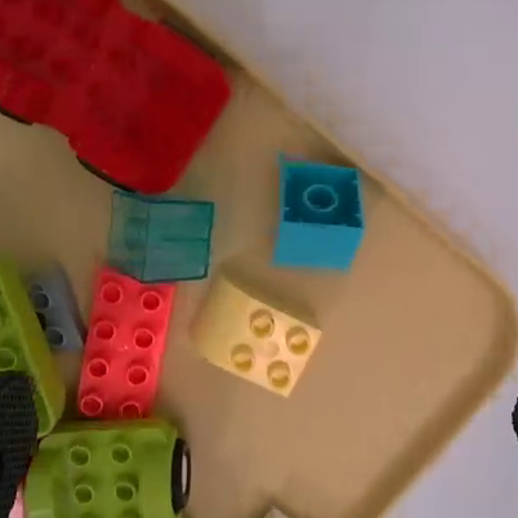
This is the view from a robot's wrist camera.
Q: how far are the fingertips from the car located at (48,48)?
About 6.1 inches.
Q: how far are the fingertips from the paler yellow studded block located at (245,334)?
About 4.4 inches.
